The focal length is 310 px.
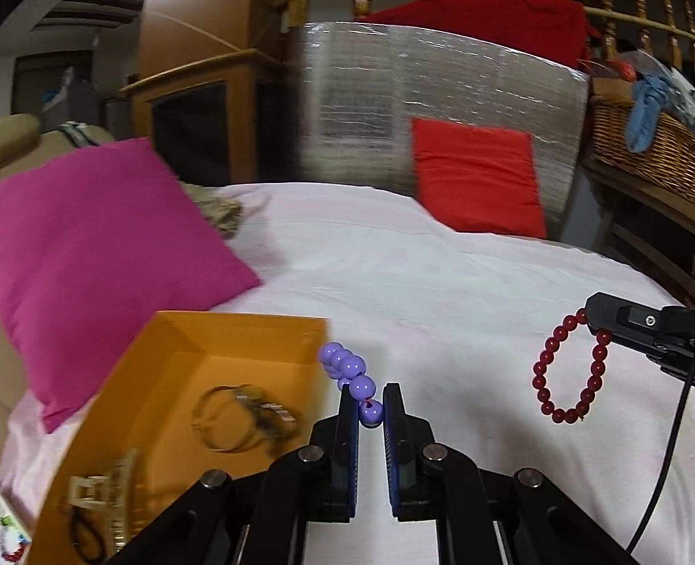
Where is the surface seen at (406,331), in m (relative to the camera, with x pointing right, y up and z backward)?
(0.070, -0.057, -0.361)

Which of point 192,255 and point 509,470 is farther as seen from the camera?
point 192,255

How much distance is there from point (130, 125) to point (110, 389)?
918mm

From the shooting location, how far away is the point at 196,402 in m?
0.267

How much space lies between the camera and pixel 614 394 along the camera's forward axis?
0.820 ft

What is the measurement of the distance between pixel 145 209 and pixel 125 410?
265mm

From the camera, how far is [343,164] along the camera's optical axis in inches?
39.69

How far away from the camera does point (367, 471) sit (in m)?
0.212

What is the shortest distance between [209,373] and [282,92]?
3.004 feet

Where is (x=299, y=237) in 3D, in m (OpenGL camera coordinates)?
(-0.089, 0.085, -0.572)

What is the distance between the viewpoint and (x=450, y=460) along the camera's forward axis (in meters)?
0.069

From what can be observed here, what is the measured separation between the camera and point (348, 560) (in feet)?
0.489

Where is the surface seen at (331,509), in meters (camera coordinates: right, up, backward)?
(-0.005, -0.054, -0.060)

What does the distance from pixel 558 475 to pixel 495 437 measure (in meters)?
0.074

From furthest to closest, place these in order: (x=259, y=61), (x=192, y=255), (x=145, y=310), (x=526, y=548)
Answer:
(x=259, y=61), (x=192, y=255), (x=145, y=310), (x=526, y=548)

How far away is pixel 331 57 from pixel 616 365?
1050mm

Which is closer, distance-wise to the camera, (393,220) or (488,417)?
(488,417)

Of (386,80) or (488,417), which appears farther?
(386,80)

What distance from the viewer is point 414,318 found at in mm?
387

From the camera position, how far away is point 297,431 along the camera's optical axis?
0.243 m

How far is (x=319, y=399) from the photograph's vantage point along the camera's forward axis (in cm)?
23.8

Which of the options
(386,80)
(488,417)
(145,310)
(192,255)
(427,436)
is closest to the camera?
(427,436)

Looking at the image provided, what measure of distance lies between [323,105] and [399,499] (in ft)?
3.457
